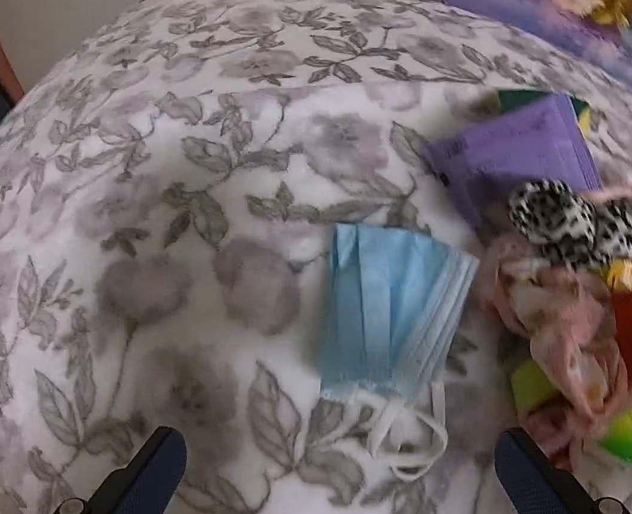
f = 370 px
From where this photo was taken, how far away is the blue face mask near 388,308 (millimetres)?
roughly 159 mm
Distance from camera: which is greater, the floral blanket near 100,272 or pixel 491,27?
pixel 491,27
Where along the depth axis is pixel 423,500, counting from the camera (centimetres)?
roughly 14.2 cm
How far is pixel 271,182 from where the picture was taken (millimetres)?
roughly 237 mm
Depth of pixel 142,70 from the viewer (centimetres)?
roughly 33.7 cm
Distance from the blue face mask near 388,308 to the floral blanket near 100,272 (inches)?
roughly 7.2 in
